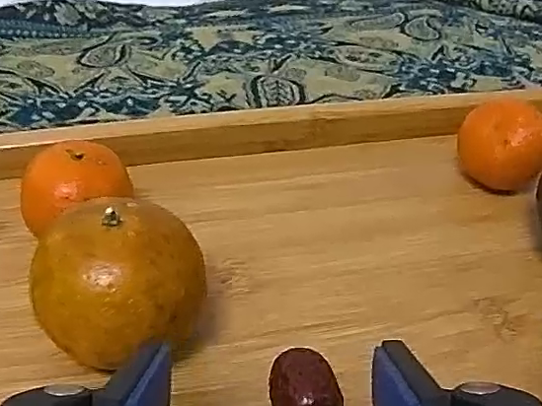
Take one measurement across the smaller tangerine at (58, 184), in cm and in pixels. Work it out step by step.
True size ≈ 3.9 cm
Endpoints: (19, 202), (118, 158)
Size in pixels = √((118 − 19)² + (202 − 158)²) = 108 px
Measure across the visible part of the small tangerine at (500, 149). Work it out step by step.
True size ≈ 4.2 cm
Endpoints: (481, 188), (526, 99)
Size in pixels = √((526 − 481)² + (188 − 99)²) = 100 px
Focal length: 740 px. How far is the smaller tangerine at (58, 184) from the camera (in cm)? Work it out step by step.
Depth = focal length × true size / size in pixels = 740 × 3.9 / 108 = 26.7 cm
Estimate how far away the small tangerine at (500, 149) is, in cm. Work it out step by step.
Depth = focal length × true size / size in pixels = 740 × 4.2 / 100 = 31.1 cm
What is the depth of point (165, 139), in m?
0.308
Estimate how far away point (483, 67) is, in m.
0.445
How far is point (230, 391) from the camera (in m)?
0.212
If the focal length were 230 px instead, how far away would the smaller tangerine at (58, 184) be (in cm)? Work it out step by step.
Depth = focal length × true size / size in pixels = 230 × 3.9 / 108 = 8.3 cm
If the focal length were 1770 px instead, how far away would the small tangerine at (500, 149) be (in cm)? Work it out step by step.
Depth = focal length × true size / size in pixels = 1770 × 4.2 / 100 = 74.3 cm
